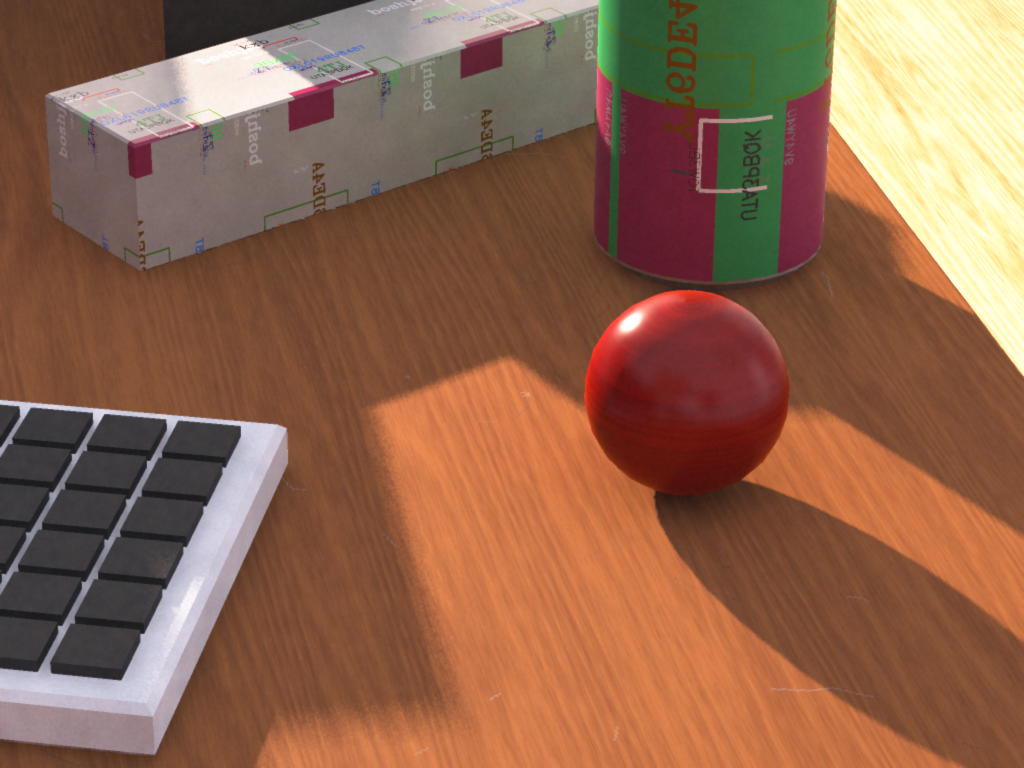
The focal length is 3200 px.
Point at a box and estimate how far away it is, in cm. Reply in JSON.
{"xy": [313, 118], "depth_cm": 92.7}
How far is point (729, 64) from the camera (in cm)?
86.4
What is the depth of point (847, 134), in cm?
298.0
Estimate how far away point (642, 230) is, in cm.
89.6
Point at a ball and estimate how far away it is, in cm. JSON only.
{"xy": [687, 392], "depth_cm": 77.0}
